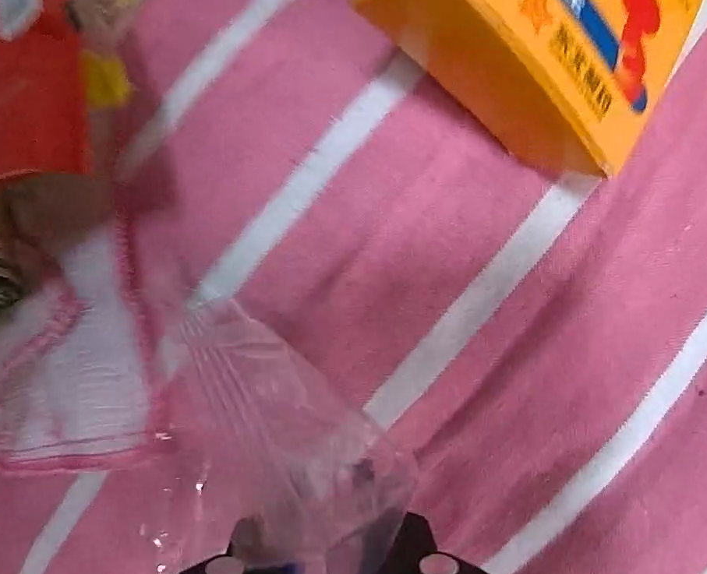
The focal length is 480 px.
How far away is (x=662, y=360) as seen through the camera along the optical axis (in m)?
0.122

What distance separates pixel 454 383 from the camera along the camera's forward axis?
136 millimetres

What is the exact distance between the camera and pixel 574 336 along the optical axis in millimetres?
129

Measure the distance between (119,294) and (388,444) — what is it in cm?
10.7

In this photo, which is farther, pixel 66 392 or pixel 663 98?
pixel 66 392

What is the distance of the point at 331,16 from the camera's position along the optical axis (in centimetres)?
15.6

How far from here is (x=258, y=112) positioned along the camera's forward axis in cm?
15.8

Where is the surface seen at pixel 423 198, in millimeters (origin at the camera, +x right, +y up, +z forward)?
(21, 27, 143)

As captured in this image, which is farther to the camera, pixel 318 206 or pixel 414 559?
pixel 318 206

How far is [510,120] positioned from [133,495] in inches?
6.97

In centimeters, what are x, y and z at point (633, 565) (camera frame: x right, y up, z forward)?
(9.3, -8.4, 11.6)

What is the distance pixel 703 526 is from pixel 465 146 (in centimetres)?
14.5

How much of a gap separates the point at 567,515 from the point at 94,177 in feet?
0.674

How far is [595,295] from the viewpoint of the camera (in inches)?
5.08

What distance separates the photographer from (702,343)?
0.391ft

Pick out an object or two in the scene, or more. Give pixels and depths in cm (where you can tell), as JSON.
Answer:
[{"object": "clear plastic bag", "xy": [297, 455]}, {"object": "orange carton", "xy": [546, 11], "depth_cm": 9.0}]

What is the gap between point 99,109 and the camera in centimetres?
16.9
